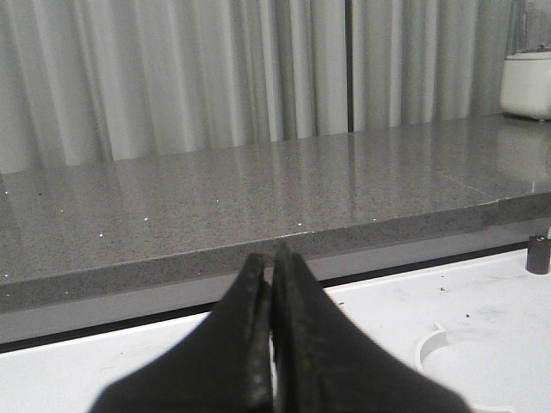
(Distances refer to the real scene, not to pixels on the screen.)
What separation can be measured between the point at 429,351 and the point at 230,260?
0.898ft

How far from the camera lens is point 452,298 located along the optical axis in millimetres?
585

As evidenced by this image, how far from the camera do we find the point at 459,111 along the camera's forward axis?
135.1cm

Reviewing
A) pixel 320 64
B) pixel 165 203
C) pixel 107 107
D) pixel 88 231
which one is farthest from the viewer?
pixel 320 64

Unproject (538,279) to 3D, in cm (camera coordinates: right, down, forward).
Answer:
(37.7, 13.2, 61.2)

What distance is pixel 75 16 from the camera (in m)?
1.054

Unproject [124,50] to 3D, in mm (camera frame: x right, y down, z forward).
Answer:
(-388, -351, 1087)

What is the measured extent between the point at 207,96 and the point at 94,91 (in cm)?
29.5

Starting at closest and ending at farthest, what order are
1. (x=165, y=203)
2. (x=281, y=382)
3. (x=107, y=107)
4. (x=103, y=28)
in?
1. (x=281, y=382)
2. (x=165, y=203)
3. (x=103, y=28)
4. (x=107, y=107)

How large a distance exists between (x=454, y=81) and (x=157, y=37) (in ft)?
2.945

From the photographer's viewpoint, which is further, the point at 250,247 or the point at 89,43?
the point at 89,43

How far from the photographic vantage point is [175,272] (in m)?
0.577

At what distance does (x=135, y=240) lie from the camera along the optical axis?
0.626 metres

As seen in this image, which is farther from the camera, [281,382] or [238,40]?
[238,40]

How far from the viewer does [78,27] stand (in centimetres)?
106.4

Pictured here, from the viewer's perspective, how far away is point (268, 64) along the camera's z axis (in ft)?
3.846

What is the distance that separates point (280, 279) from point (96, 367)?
0.496 meters

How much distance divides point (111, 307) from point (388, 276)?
0.404m

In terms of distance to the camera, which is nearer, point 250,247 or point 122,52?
point 250,247

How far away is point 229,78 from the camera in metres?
1.153

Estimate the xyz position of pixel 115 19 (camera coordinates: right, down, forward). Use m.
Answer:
(-0.398, -0.417, 1.056)

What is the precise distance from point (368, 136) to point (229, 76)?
424 mm

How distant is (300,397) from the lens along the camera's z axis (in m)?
0.067
